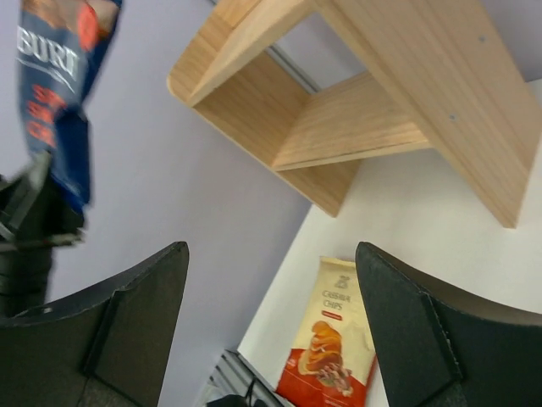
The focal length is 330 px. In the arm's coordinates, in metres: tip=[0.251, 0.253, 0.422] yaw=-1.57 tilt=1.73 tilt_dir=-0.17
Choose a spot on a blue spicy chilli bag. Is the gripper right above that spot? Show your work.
Blue spicy chilli bag: pixel (64, 36)
Going straight down, the gripper lands: below the picture
Offset right in the picture ~ -0.057 m
Offset up in the picture ~ 0.161 m
Picture right, in the arm's axes = (cos(yaw), sin(yaw)) = (cos(-1.57), sin(-1.57)) = (0.001, -1.000)
Picture up, in the arm's axes = (-sin(yaw), cos(yaw)) = (1.000, 0.001)
Move = offset right * picture right + offset up * picture up = -0.057 * (0.001, -1.000) + 0.161 * (1.000, 0.001) = (0.161, 0.057) m
Goal = tip + move = (0.251, 0.253) + (0.161, 0.057) = (0.412, 0.310) m
Distance to move = sqrt(0.161**2 + 0.057**2) = 0.171 m
Lined up (within 0.02 m)? 0.171 >= 0.02, so no
